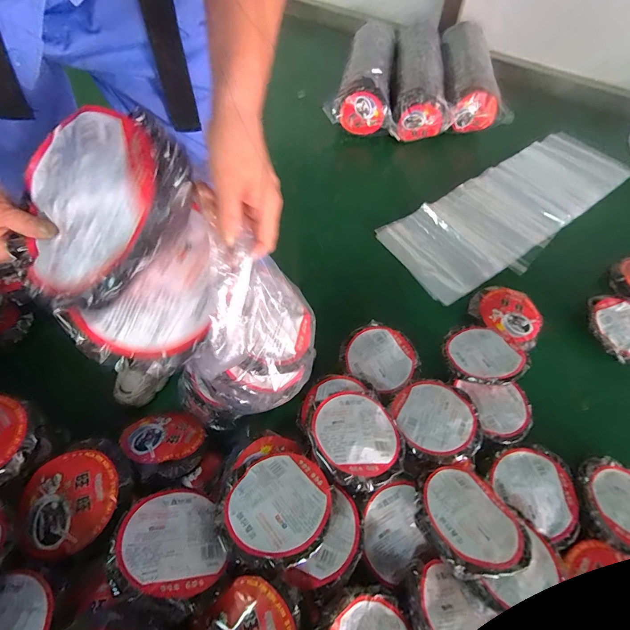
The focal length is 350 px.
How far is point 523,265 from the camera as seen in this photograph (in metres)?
0.97

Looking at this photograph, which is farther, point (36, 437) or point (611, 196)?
point (611, 196)

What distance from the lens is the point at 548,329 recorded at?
0.98 metres

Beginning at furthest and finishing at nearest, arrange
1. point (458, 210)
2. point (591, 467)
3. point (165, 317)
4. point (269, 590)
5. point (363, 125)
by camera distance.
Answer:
point (363, 125) → point (458, 210) → point (591, 467) → point (269, 590) → point (165, 317)

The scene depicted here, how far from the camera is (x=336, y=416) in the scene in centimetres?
61.2

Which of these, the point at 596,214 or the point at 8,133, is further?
the point at 596,214

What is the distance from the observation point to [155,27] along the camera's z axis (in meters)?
0.34

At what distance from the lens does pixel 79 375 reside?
2.878 ft

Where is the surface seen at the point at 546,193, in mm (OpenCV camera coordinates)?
(752, -394, 1132)

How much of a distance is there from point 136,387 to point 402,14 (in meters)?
1.85

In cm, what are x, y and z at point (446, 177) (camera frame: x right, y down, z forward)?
(46.8, -48.8, 124.2)

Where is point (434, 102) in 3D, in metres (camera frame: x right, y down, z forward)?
(0.383, -0.680, 1.117)

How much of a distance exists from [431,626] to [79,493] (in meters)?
0.53

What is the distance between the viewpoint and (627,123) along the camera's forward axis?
1264mm

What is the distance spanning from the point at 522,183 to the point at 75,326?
1321 millimetres

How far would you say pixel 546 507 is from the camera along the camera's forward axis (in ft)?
2.10

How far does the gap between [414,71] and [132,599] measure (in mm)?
1504

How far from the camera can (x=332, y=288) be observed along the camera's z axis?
96.1 cm

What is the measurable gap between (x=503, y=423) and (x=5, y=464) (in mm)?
864

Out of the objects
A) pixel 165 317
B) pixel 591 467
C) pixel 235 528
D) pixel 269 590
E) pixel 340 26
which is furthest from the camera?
pixel 340 26

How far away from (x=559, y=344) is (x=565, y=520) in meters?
0.49

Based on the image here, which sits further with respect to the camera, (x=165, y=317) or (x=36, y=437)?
(x=36, y=437)

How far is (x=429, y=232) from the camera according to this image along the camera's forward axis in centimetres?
103.0
